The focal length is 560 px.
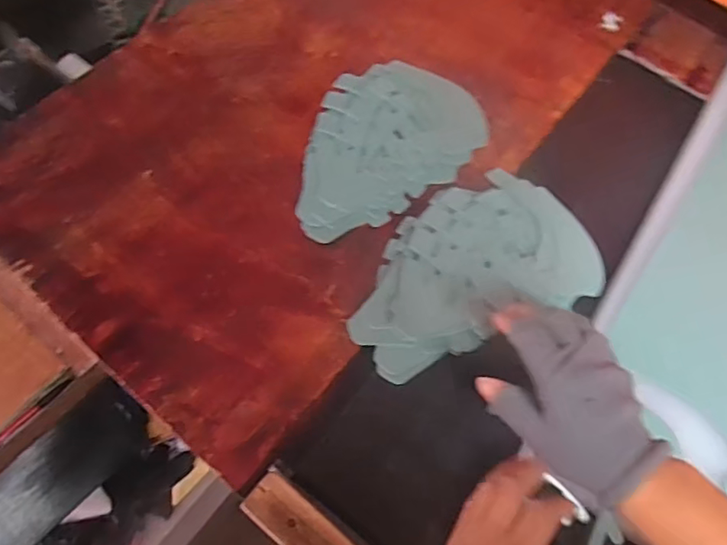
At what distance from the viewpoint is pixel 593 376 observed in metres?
0.356

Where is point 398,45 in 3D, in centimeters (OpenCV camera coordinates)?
(3.9, -25.6, 63.0)

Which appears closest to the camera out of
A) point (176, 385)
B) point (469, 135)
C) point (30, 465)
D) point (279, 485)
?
point (279, 485)

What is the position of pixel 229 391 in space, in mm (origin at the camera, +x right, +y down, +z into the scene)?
(-110, 98, 460)

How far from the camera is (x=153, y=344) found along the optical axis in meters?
0.467

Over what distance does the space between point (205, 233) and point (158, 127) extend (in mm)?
129

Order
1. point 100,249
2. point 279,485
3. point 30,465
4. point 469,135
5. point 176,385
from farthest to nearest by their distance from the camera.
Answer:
point 30,465
point 469,135
point 100,249
point 176,385
point 279,485

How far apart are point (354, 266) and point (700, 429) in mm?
315

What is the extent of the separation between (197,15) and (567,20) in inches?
17.10

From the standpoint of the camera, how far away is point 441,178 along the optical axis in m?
0.554

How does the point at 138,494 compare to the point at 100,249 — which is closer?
the point at 100,249

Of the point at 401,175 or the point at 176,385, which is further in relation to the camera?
the point at 401,175

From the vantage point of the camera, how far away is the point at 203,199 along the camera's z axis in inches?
21.00

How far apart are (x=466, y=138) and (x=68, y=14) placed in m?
1.803

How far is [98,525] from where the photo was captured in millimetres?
1042

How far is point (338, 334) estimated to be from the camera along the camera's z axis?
48.7cm

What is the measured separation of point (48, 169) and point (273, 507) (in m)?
0.377

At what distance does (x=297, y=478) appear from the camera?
0.436 meters

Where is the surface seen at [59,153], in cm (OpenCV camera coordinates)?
(-29.3, -11.5, 53.7)

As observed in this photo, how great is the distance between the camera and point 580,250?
1.664 feet

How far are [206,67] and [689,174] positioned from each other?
19.73 inches

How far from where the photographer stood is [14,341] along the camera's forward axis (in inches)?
26.07

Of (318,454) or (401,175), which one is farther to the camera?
(401,175)
